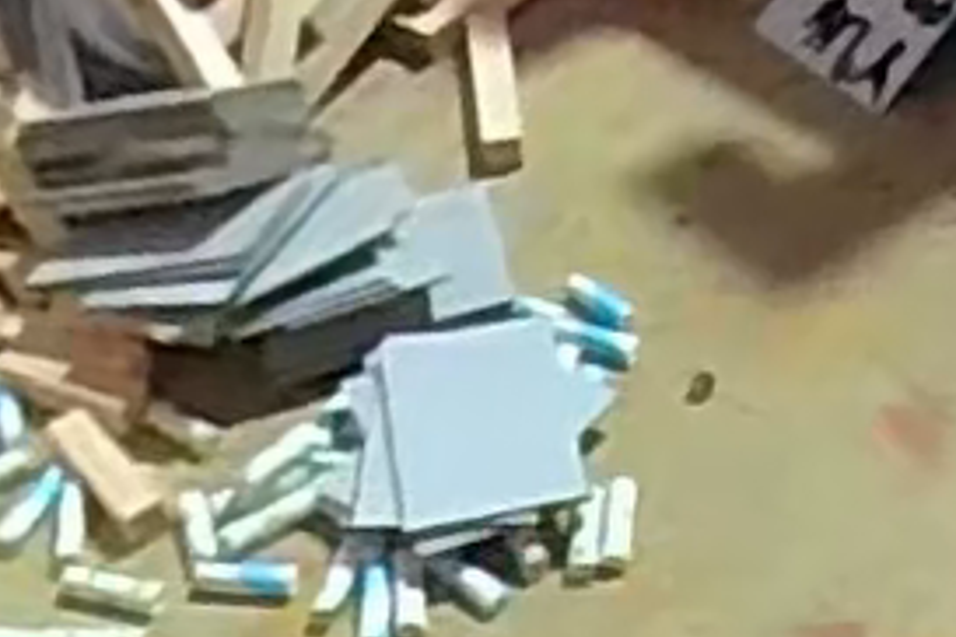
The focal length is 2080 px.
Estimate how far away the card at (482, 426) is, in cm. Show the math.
Opposite edges: (385, 439), (595, 404)
Real size: about 4.9 cm
Apparent size = sqrt((595 - 385)^2 + (439 - 404)^2) = 213 px
Depth = focal length * real size / apparent size = 2080 * 4.9 / 213 = 47.8 cm
